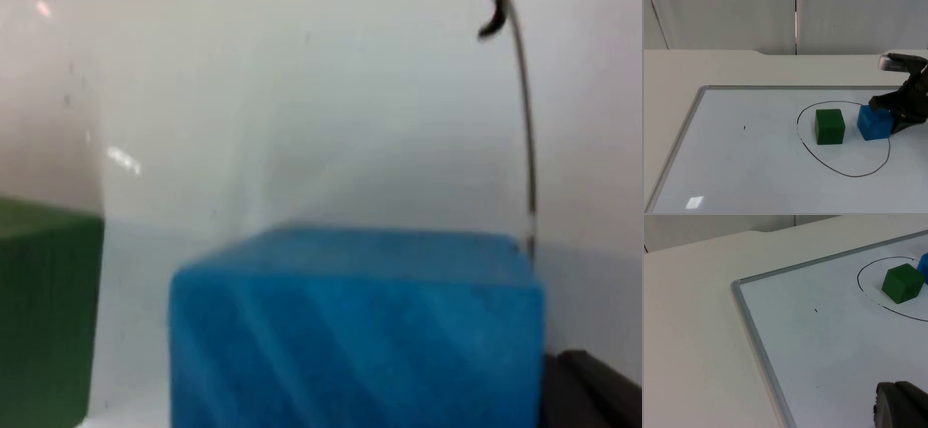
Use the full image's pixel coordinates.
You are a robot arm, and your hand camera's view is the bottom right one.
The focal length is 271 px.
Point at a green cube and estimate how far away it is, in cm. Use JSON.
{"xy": [904, 283], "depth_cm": 50.2}
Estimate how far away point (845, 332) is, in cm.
49.0
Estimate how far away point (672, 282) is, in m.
0.593
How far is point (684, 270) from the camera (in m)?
0.619
